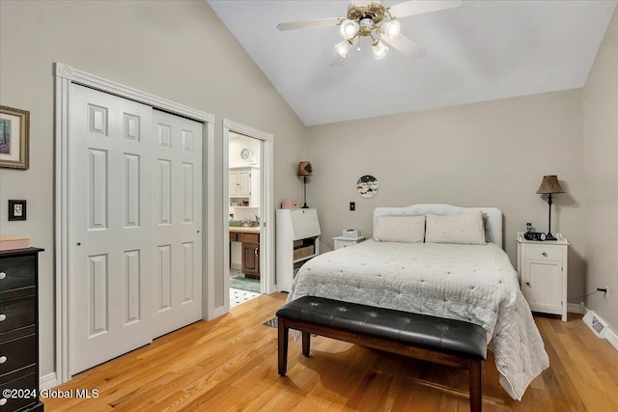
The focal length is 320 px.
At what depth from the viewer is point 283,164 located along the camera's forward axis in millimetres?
4383

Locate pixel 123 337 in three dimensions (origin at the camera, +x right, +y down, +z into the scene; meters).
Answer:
(-1.46, 1.03, 2.47)

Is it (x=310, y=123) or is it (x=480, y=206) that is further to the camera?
(x=310, y=123)

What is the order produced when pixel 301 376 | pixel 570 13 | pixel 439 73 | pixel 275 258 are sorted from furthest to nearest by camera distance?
1. pixel 275 258
2. pixel 439 73
3. pixel 570 13
4. pixel 301 376

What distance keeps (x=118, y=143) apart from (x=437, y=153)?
11.6 feet

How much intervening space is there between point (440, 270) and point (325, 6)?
8.38 feet

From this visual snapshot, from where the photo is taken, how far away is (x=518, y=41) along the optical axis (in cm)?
300

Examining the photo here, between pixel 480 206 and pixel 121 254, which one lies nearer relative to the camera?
pixel 121 254

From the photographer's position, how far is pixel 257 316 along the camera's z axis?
3.30 m

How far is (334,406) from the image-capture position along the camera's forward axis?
1841 mm

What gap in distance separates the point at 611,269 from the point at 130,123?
4171 mm

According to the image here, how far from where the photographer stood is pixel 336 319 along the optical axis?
1982mm

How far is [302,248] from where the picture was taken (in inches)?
173

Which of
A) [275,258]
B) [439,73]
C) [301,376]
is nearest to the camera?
[301,376]

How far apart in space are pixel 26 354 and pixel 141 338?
99cm

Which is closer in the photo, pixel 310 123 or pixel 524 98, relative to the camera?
pixel 524 98

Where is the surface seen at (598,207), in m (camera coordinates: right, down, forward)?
(2.72, 0.02, 2.96)

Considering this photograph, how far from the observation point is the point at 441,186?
4035 millimetres

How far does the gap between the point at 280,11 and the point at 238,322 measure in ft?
10.2

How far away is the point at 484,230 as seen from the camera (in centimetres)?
361

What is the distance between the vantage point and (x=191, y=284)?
3104 millimetres

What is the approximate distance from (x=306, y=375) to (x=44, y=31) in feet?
9.28

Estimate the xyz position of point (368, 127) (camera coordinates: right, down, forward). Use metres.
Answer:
(0.85, -1.12, 4.50)
